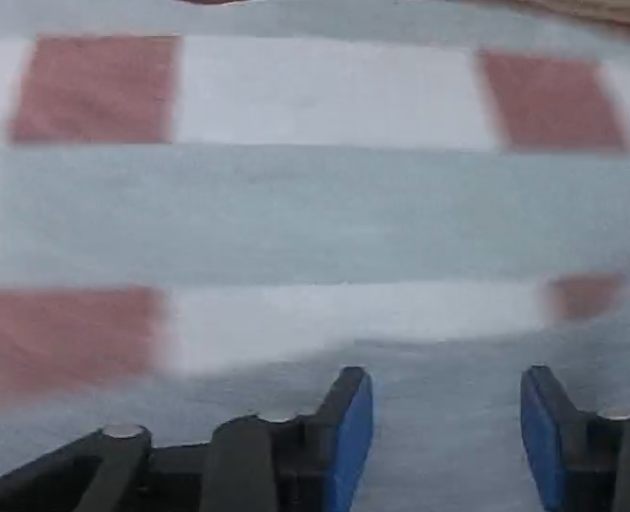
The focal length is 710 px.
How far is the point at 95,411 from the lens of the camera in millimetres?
177

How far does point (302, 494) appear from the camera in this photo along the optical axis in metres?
0.10

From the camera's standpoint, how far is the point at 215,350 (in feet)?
0.64

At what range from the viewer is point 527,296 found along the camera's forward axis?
0.701 feet

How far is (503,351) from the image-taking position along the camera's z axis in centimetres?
19.9

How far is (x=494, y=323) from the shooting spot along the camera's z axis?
206 millimetres

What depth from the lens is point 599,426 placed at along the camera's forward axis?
0.10 meters

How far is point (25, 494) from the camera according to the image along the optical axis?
0.09 metres
